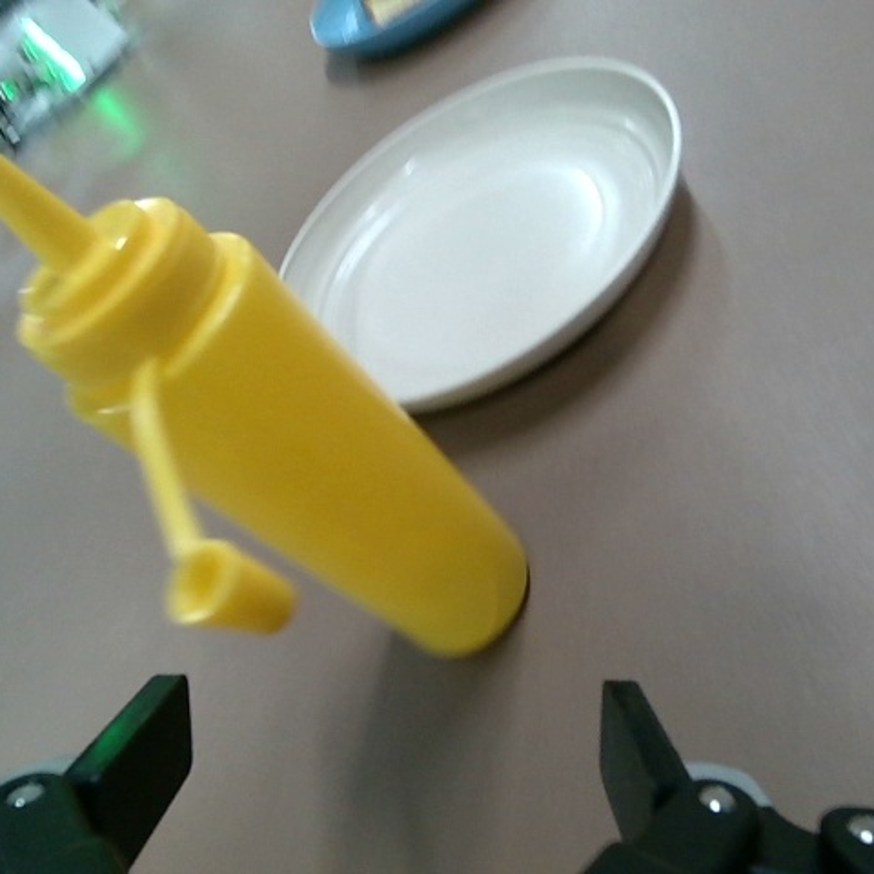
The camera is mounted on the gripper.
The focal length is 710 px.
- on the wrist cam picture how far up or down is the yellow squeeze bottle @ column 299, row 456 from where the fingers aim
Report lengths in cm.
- I'd say 5.9 cm up.
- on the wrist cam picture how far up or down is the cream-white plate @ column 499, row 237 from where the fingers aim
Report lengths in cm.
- I'd say 13.2 cm up.
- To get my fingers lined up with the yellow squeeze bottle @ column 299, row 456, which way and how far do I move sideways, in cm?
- 2.0 cm to the left to line up with the yellow squeeze bottle @ column 299, row 456.
